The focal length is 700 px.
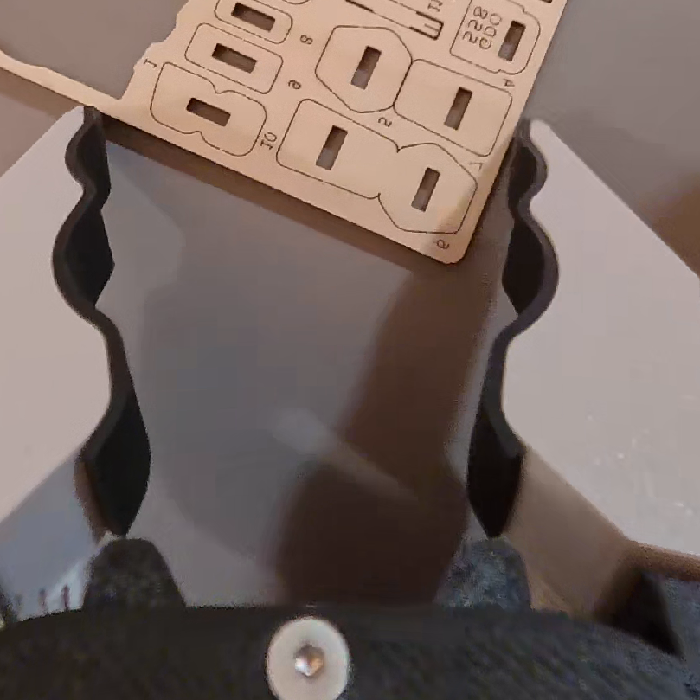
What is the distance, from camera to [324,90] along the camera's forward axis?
141 mm

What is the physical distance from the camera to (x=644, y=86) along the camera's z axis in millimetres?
148

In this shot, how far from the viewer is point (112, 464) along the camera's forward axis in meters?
0.074

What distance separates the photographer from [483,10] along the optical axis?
0.143 metres

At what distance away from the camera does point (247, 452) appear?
150mm

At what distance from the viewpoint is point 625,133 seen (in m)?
0.149
